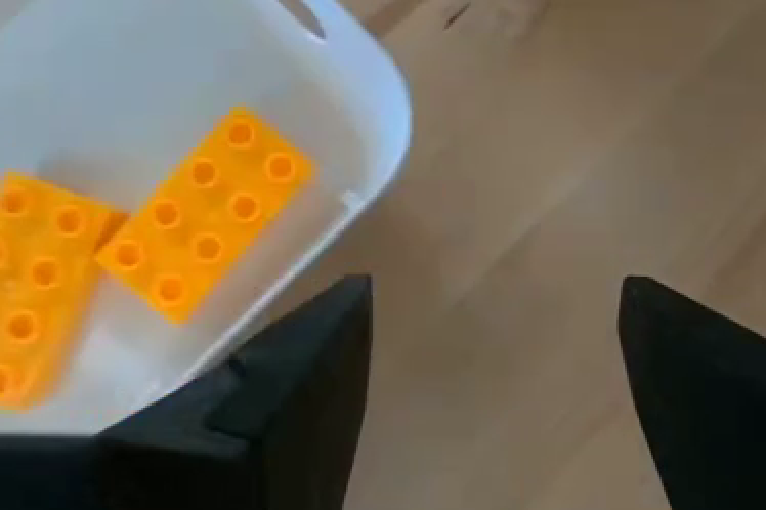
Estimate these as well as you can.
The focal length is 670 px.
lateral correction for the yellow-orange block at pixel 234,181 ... 0.076 meters left
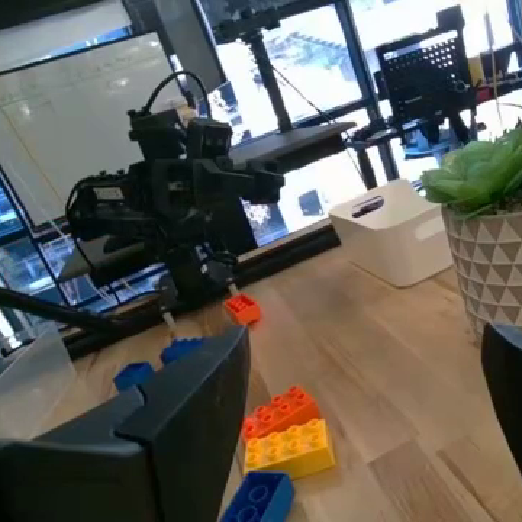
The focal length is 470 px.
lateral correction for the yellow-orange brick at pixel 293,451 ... 0.034 meters left
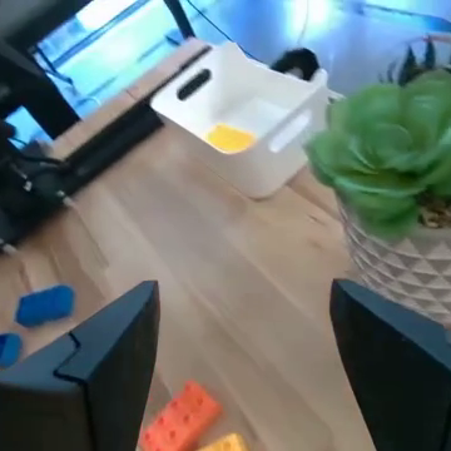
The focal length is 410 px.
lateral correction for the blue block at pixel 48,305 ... 0.196 meters left
